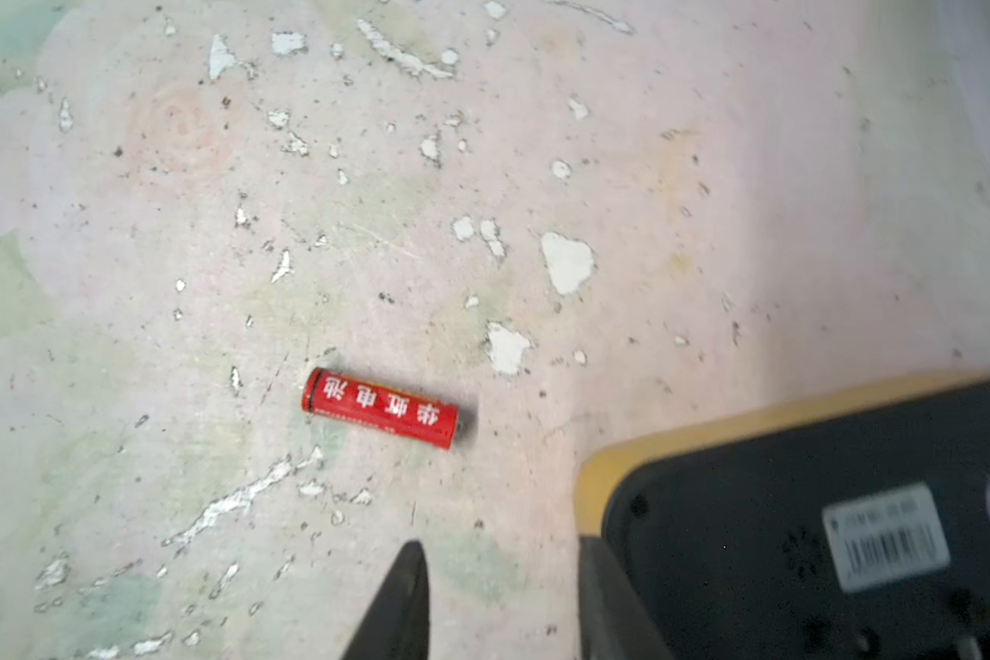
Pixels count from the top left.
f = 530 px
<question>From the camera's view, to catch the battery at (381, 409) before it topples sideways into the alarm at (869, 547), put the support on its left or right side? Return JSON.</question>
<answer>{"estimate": "right"}</answer>
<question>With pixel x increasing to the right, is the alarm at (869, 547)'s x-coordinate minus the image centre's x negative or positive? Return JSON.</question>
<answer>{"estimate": "positive"}</answer>
